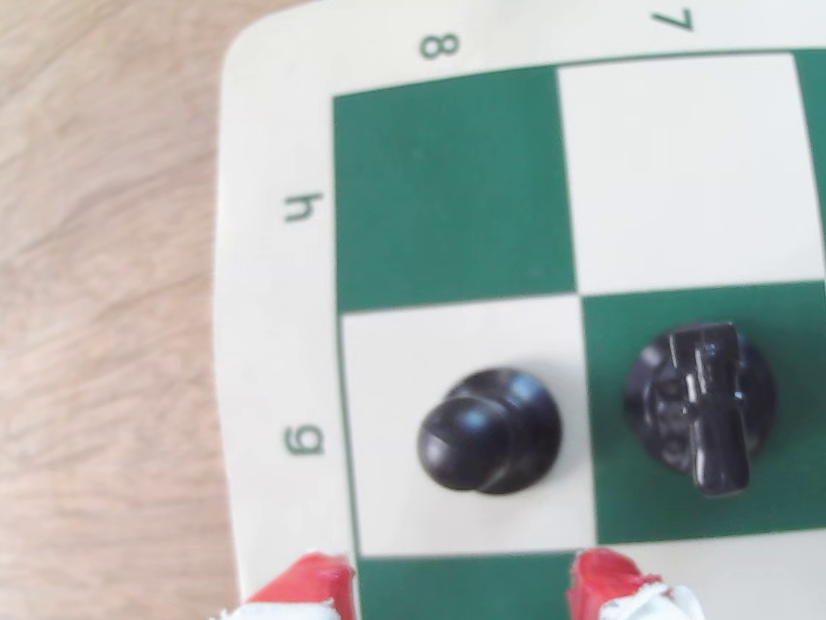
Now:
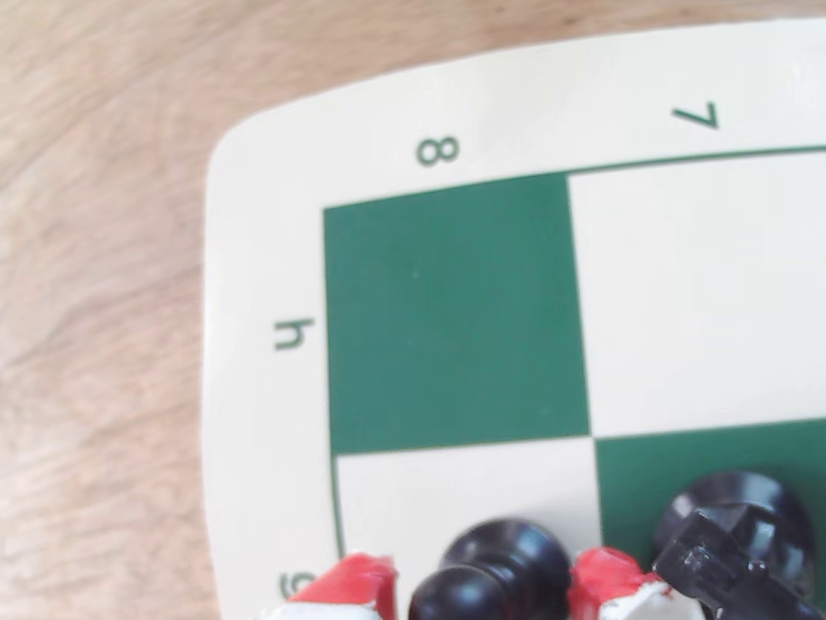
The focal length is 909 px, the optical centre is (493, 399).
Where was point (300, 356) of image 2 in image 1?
[309, 227]
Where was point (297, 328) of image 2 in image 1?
[306, 202]
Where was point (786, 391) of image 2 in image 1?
[753, 257]
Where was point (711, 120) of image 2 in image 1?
[686, 24]
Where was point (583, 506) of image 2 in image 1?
[570, 355]
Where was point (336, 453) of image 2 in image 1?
[342, 313]
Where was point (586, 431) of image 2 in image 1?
[573, 289]
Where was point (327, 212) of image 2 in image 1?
[337, 100]
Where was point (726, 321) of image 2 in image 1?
[699, 194]
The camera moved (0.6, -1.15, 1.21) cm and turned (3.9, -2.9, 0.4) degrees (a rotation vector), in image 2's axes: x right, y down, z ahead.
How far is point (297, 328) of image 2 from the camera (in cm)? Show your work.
In image 1: (306, 202)
Lens distortion: too large to triangulate
Estimated depth ≈ 13.2 cm
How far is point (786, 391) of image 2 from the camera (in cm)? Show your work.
In image 1: (753, 257)
Lens distortion: too large to triangulate
Estimated depth ≈ 11.5 cm
